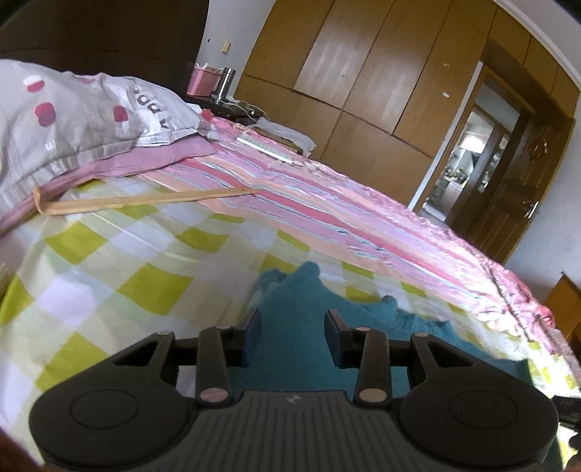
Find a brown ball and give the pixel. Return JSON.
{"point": null}

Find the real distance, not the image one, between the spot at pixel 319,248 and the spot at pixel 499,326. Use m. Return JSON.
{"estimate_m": 0.478}

